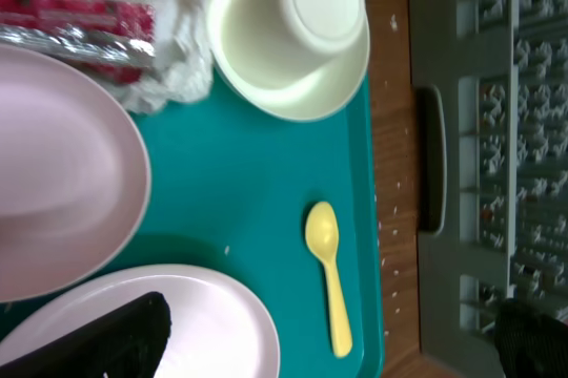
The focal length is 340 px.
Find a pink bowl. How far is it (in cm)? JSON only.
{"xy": [72, 153], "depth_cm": 20.0}
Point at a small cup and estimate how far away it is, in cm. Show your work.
Position in the image: (286, 36)
Endpoints: (223, 44), (352, 44)
Size in the image = 352 - 223 = 129 px
Physical size ~ 7.5 cm
Depth = focal length * physical size / size in the image = 340 * 7.5 / 129 = 19.8 cm
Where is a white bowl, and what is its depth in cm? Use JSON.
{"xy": [303, 101], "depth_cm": 23.2}
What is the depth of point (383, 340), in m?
0.349
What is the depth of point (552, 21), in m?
0.347
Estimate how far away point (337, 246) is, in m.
0.309
